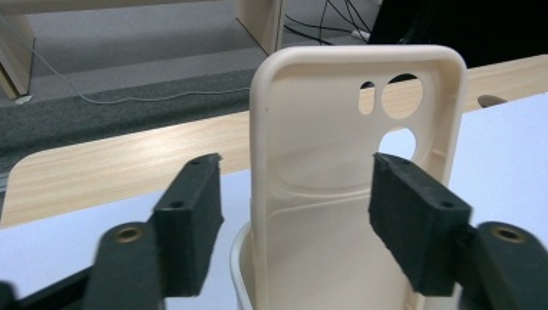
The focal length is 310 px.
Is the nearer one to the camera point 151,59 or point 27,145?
point 27,145

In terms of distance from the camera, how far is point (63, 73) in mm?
1130

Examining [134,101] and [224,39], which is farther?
[224,39]

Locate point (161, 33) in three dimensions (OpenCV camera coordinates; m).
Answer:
(-0.452, -0.487, 1.241)

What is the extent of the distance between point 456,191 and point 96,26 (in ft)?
4.55

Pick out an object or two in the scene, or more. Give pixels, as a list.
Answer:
- cream phone case (357,161)

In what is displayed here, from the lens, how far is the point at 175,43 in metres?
1.26

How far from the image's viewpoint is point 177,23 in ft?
4.15

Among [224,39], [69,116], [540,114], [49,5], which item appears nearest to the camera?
[540,114]

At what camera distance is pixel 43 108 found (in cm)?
105.3

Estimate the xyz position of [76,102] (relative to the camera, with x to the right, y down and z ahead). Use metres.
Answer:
(-0.701, -0.186, 1.093)

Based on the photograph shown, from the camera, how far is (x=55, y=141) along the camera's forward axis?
1064 millimetres

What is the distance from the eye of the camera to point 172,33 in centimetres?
125.4

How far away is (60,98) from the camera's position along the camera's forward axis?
1.07 m

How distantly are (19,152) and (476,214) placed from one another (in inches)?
49.10

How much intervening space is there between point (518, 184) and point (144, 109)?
1167 millimetres

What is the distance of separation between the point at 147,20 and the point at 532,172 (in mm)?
1350

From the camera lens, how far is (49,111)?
1059 millimetres
